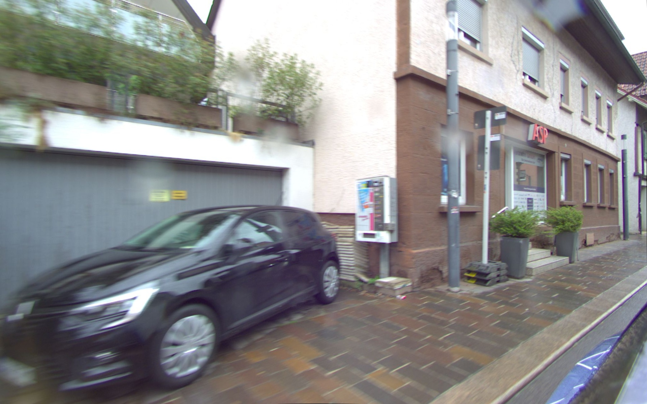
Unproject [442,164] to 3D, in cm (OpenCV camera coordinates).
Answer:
(223, -58, 603)

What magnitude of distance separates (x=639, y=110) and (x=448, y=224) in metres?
19.7

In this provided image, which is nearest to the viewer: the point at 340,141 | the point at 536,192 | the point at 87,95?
the point at 87,95

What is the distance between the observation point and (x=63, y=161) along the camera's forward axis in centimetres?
488

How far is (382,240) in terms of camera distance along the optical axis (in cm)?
532

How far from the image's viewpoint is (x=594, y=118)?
39.6ft

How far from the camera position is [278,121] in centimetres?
709

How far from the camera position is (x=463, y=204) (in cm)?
628

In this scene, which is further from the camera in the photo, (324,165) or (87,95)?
(324,165)

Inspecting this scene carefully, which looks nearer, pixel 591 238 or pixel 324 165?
pixel 324 165

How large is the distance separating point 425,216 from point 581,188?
873cm

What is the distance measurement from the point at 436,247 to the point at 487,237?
1.97 metres

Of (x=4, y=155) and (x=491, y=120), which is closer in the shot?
(x=4, y=155)

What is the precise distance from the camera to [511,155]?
7703 mm

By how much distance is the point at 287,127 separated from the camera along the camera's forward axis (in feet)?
23.7

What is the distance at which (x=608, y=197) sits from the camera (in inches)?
520

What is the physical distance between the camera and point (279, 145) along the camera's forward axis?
691 centimetres

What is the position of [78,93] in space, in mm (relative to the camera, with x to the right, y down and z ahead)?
(-3540, -1485, 4919)

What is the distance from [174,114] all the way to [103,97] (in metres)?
1.01

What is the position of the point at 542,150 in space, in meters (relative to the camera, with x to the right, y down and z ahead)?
(6.43, -1.31, 9.65)

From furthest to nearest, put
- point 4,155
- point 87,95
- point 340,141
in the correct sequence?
point 340,141 → point 87,95 → point 4,155

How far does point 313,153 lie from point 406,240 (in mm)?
3008

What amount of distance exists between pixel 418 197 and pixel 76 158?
17.4 ft
